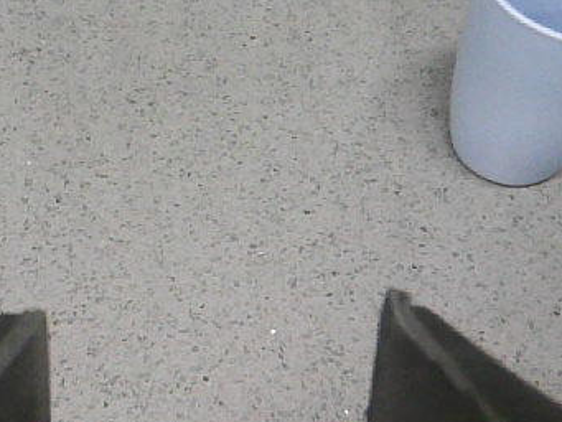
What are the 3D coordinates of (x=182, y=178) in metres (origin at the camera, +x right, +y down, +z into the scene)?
(-0.047, -0.015, 0.385)

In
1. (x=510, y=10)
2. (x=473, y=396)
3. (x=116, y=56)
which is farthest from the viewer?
(x=116, y=56)

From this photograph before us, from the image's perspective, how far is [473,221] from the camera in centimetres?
38.3

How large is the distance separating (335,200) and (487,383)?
291 mm

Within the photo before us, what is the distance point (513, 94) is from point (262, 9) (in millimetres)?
172

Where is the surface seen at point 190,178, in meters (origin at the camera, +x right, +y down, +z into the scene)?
(-0.044, -0.015, 0.386)

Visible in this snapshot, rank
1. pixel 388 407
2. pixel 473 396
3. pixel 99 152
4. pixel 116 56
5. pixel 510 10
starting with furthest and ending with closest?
pixel 116 56, pixel 99 152, pixel 510 10, pixel 388 407, pixel 473 396

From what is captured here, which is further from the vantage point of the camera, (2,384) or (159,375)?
(159,375)

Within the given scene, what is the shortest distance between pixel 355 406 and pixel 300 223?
88 mm

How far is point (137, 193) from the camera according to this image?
379mm

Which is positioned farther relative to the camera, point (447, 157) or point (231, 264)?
point (447, 157)

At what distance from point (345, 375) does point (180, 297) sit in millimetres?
76

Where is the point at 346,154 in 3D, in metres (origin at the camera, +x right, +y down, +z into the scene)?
(0.032, -0.028, 0.401)

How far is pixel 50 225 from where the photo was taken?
0.366m

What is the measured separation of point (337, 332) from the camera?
0.346 metres

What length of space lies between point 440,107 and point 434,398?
1.105ft

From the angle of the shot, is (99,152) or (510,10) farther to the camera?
(99,152)

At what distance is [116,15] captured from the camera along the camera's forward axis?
44.7cm

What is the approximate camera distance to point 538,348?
1.146 ft

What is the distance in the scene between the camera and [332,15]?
45.7cm

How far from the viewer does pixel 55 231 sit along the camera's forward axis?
364 millimetres

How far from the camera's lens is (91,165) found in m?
0.386

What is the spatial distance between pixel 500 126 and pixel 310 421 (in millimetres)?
149
